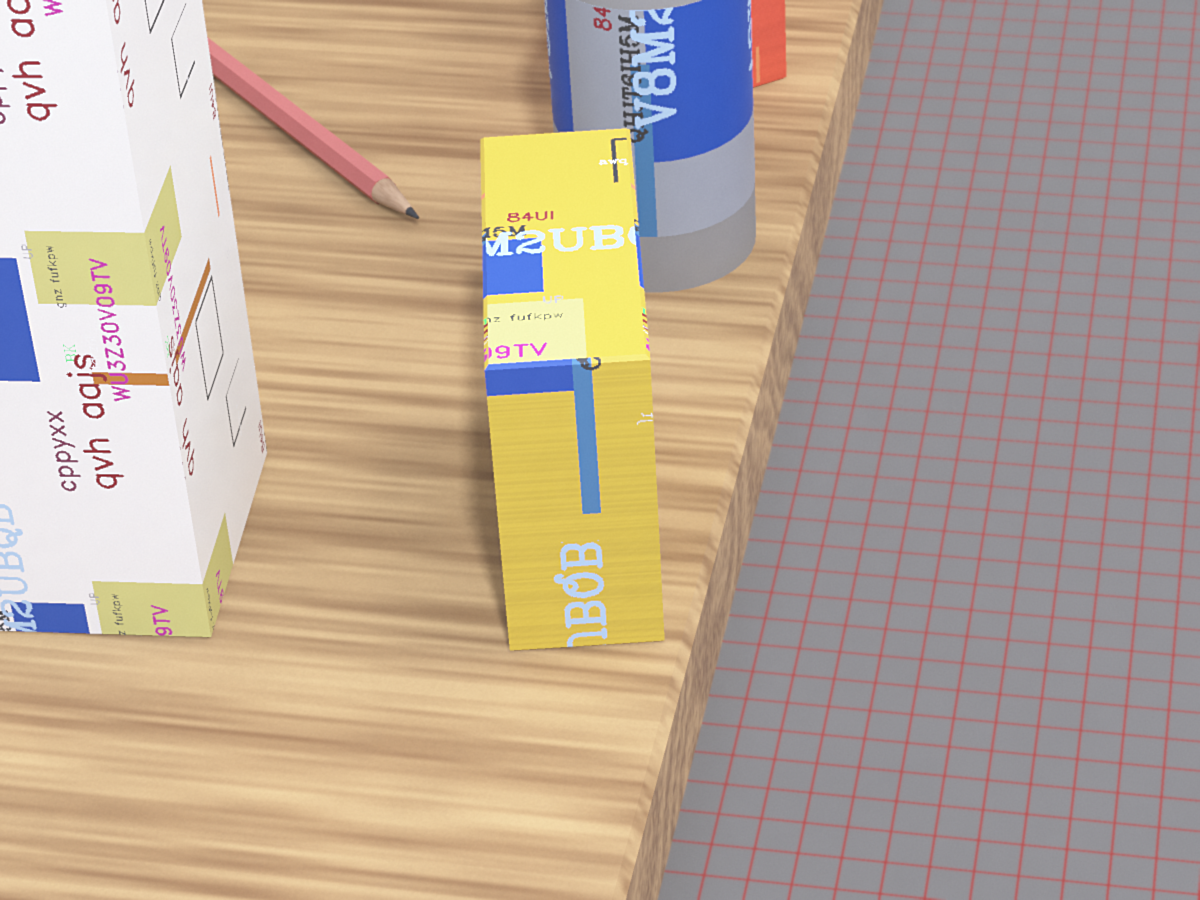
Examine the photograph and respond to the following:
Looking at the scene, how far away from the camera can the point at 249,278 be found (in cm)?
72.5

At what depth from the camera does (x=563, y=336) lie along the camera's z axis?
0.58 meters

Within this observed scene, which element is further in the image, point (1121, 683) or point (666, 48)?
point (1121, 683)

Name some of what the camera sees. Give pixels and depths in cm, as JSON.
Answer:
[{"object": "box", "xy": [570, 390], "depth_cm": 58.0}]

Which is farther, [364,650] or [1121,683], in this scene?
[1121,683]

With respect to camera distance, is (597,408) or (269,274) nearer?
(597,408)

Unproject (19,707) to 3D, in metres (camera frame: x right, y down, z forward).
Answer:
(-0.112, 0.050, 0.613)

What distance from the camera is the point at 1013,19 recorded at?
7.014ft

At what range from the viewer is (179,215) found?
592 millimetres

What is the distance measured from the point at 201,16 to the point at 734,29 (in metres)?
0.13

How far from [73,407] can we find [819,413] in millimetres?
1228

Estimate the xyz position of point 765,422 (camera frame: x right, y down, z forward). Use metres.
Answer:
(0.036, -0.006, 0.698)

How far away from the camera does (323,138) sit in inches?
29.87

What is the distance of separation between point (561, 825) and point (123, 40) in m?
0.16

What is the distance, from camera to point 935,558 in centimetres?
169.4

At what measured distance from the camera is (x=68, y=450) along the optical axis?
23.61 inches

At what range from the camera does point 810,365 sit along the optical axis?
1.84m
